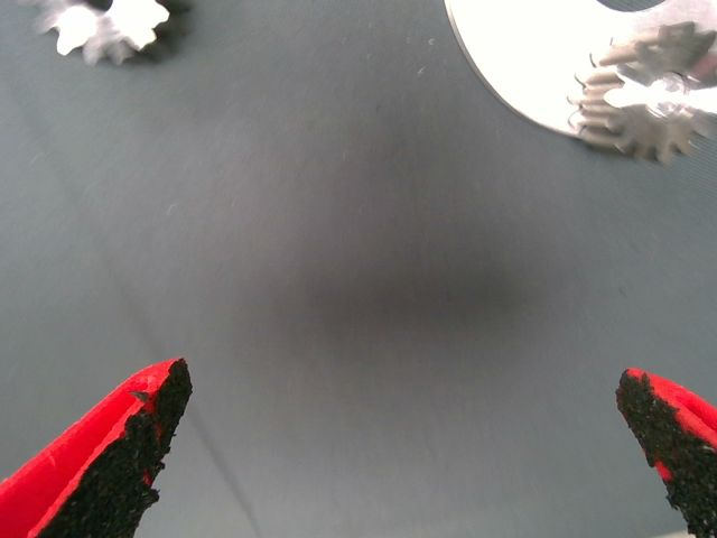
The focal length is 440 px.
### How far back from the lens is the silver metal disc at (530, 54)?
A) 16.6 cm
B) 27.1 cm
A)

